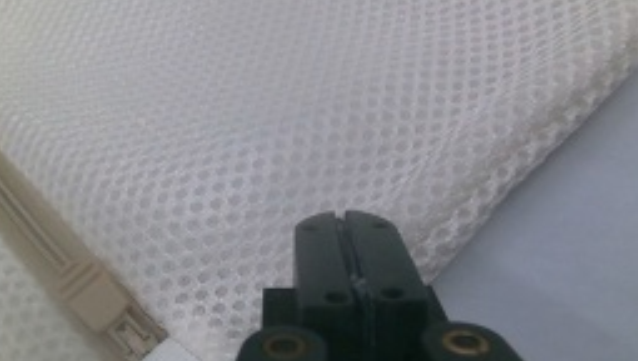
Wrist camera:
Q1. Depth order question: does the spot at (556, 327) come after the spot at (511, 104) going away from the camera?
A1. Nope

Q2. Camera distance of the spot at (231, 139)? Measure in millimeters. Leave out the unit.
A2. 163

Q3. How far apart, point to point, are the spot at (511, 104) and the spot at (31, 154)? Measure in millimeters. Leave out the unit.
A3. 143

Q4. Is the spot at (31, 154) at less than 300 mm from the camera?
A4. Yep

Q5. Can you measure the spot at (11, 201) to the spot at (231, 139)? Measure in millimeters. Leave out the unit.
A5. 68

